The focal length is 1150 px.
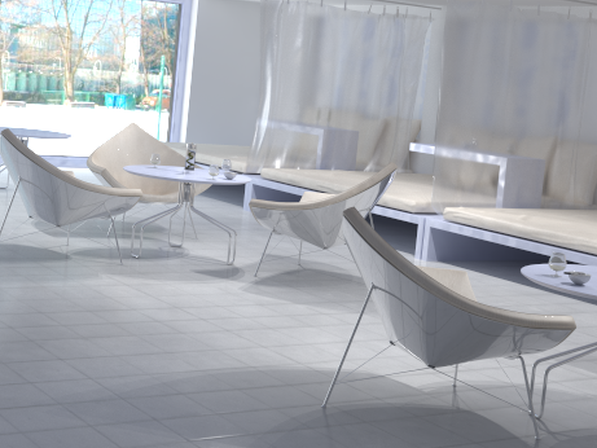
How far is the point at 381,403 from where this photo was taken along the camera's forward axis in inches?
179

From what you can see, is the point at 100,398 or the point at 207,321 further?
the point at 207,321

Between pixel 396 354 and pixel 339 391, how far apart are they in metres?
0.80

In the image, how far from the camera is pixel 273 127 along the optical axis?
33.1ft

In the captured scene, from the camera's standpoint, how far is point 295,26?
1002 cm

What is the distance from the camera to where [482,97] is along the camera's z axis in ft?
27.6

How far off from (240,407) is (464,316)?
2.88ft

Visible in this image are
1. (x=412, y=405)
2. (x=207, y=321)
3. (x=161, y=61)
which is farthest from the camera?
(x=161, y=61)

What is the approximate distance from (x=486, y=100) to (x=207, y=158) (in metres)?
3.08

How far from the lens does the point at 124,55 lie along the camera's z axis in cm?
1416

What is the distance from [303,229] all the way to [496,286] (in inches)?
57.3

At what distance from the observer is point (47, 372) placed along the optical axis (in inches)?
173

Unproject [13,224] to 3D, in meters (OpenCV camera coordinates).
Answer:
(-1.98, 0.01, 7.89)

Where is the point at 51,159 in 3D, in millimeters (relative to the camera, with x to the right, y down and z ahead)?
(-2627, -674, 12026)

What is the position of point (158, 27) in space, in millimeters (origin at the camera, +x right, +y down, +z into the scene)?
(-1770, -2489, 14374)

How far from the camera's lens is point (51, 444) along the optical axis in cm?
362

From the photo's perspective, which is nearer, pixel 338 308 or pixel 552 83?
pixel 338 308

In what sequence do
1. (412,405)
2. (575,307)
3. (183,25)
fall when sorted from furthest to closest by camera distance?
(183,25) → (575,307) → (412,405)

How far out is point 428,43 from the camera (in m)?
11.4

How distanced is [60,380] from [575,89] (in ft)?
19.0

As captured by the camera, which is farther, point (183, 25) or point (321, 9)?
point (183, 25)

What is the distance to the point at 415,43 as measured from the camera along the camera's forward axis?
10.9 metres

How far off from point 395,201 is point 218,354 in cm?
375
